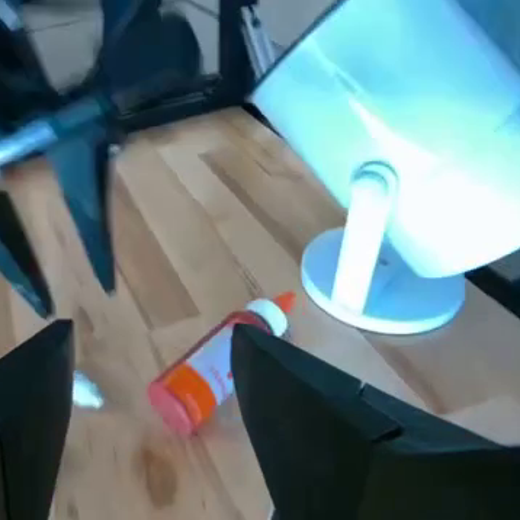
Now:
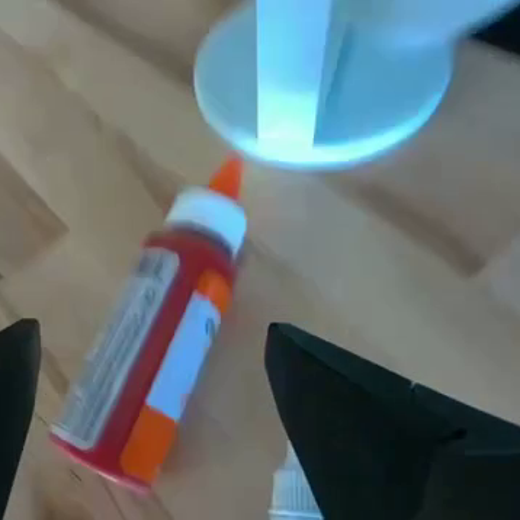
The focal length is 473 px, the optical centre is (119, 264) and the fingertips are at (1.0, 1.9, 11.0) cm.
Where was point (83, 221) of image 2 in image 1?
[211, 312]
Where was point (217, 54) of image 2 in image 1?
[318, 248]
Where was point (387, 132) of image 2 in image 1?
[410, 322]
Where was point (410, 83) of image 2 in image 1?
[431, 301]
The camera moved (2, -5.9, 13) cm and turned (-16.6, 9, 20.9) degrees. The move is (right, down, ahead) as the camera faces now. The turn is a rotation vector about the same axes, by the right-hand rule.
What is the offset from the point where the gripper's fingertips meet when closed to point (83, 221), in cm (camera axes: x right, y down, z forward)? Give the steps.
In image 1: (211, 312)
Lens distortion: small
Corrected for the turn = (211, 312) rotated by (16.6, -9, -20.9) degrees = (124, 154)
Parallax in y = 154 - 221 = -67 px
Pixels from centre = 154 - 264 = -110 px
Depth = (focal length * move down - pixels from centre * move ahead) / parallax = (473 * (-5.9) - (-110) * 13) / (-67) = (-2790.7 - (-1430)) / (-67) = -1360.7 / (-67) = 20.3 cm
Right of the camera = (x - centre x) * depth / focal length = (83 - 119) * 20.3 / 473 = -1.5 cm
Down from the camera = (y - centre y) * depth / focal length = (221 - 264) * 20.3 / 473 = -1.8 cm
Offset = (right, down, depth) - fingertips = (-1.5, -1.8, 20.3) - (1.0, 1.9, 11.0) = (-2.5, -3.7, 9.3) cm
Would the fingertips close on that exact spot? no
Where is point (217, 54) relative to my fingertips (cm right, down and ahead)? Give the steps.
In image 1: (318, 248)
Lens distortion: small, but the shift is too small to rely on once the turn is undone
Depth: about 22.1 cm
Right of the camera = (x - centre x) * depth / focal length = (217 - 119) * 22.1 / 473 = 4.6 cm
Down from the camera = (y - centre y) * depth / focal length = (54 - 264) * 22.1 / 473 = -9.8 cm
Offset = (right, down, depth) - fingertips = (4.6, -9.8, 22.1) - (1.0, 1.9, 11.0) = (3.6, -11.7, 11.1) cm
Would the fingertips close on that exact spot? no
